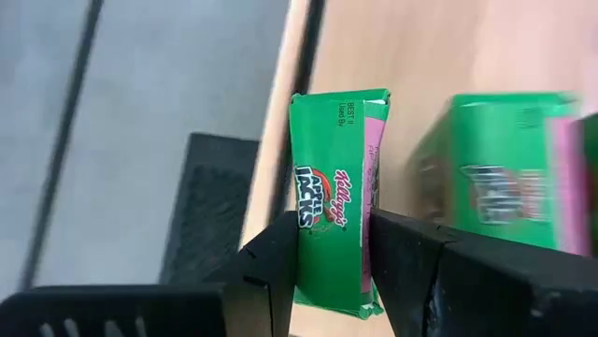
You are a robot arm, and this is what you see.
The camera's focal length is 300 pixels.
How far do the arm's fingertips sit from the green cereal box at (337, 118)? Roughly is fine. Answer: 4 cm
